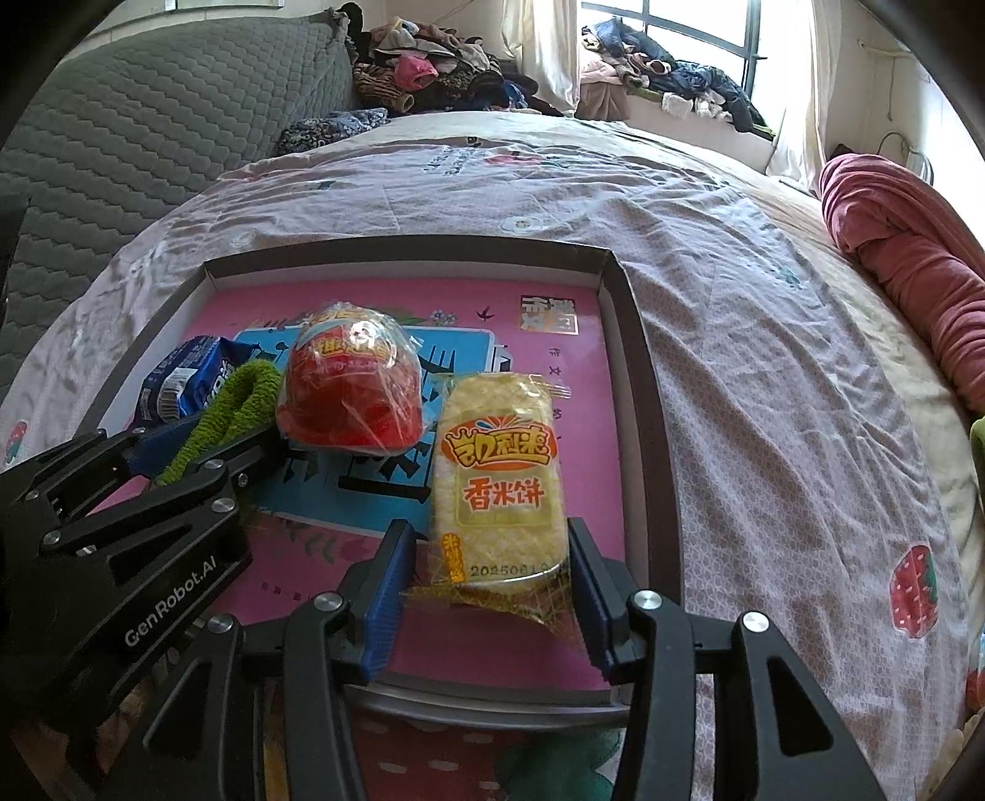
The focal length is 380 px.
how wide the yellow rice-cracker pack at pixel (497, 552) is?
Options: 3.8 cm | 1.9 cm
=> 3.8 cm
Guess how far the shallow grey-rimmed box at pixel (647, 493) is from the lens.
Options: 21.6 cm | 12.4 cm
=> 12.4 cm
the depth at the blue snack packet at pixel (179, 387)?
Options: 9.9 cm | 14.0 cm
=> 14.0 cm
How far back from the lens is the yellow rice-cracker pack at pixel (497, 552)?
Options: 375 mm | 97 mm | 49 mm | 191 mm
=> 97 mm
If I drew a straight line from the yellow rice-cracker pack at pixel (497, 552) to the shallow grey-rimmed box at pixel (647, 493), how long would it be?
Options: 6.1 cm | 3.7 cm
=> 6.1 cm
